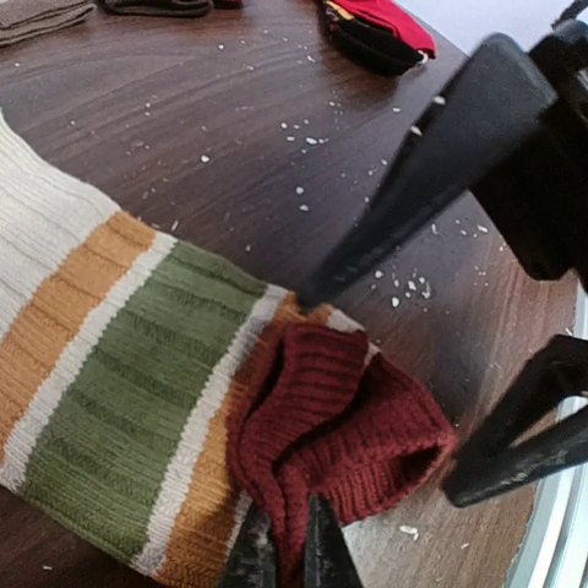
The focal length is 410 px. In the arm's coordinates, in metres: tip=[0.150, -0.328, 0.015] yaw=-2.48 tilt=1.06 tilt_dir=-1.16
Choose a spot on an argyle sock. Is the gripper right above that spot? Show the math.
Argyle sock: at (338, 428)
Going straight down, the gripper lands at: (289, 516)
Error right in the picture ≈ 0.007 m
Error up in the picture ≈ 0.021 m
Picture right, in the arm's axes = (cos(yaw), sin(yaw)) = (cos(-2.48), sin(-2.48)) = (-0.789, -0.614)
Picture up, in the arm's axes = (-sin(yaw), cos(yaw)) = (0.614, -0.789)
Move = error right × picture right + error up × picture up = 0.007 × (-0.789, -0.614) + 0.021 × (0.614, -0.789) = (0.007, -0.021) m
New position = tip + move = (0.150, -0.328) + (0.007, -0.021) = (0.157, -0.349) m
Distance to move = √(0.007² + (-0.021)²) = 0.022 m
Lined up (within 0.02 m)? 0.022 ≥ 0.02, so no
